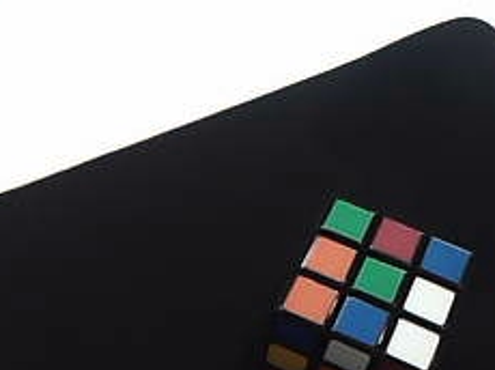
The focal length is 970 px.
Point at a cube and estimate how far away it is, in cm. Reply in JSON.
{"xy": [360, 321], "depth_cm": 33.2}
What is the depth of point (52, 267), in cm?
39.2
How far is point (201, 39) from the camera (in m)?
0.481
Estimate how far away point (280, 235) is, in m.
0.418
